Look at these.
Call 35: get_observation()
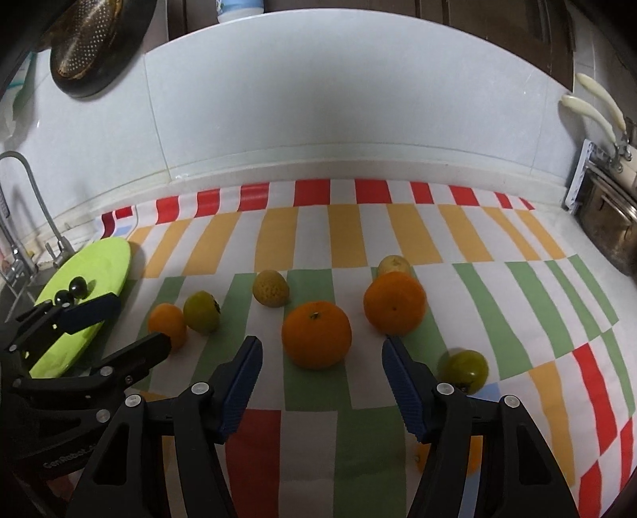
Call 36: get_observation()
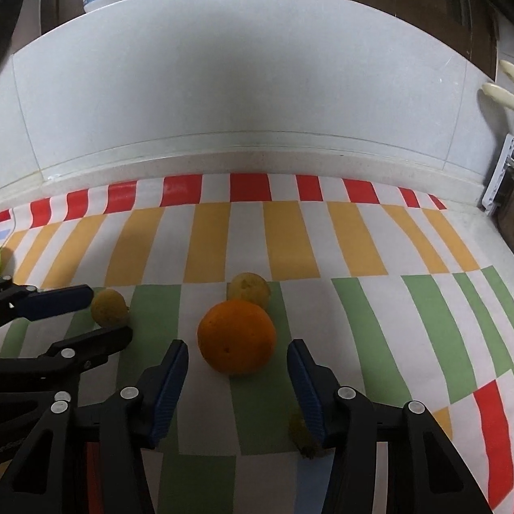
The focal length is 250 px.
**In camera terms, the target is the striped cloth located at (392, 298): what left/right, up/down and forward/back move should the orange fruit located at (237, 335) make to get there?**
right 119 mm / up 11 mm / forward 52 mm

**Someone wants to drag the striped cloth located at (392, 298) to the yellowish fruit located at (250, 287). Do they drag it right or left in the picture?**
left

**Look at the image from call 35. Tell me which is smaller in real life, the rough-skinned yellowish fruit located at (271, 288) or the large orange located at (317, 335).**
the rough-skinned yellowish fruit

